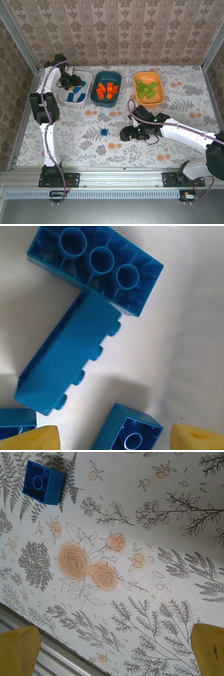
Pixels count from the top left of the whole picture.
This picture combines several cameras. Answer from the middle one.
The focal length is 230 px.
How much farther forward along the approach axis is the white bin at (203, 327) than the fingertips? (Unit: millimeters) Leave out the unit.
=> 66
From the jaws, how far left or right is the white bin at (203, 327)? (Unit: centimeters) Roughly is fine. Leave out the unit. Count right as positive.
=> +6
